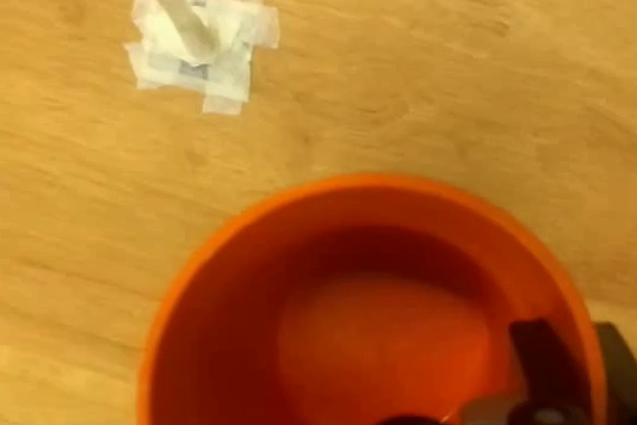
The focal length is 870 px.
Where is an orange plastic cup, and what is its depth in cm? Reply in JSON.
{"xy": [344, 301], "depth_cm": 20.6}
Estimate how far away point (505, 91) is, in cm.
29.3
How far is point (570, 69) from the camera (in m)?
0.29
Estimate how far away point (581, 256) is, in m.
0.31
